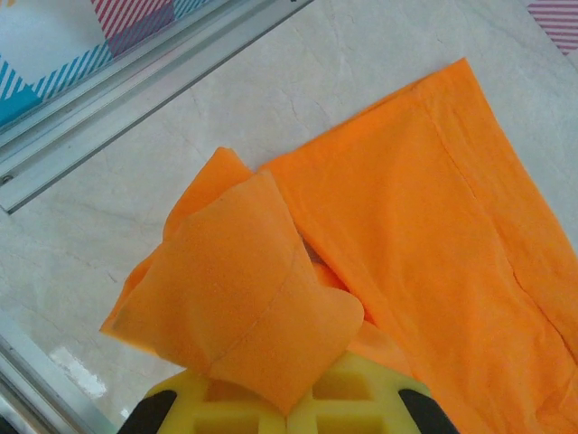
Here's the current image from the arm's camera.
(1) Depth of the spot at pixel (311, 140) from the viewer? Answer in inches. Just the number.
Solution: 15
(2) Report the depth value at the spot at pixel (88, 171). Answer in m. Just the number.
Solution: 0.33
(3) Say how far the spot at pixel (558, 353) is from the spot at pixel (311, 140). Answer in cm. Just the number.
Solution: 36
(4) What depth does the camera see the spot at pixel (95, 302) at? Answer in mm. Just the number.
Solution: 312
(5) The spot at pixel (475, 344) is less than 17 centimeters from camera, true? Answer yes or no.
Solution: no
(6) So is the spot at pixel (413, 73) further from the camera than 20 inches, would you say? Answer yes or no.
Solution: no
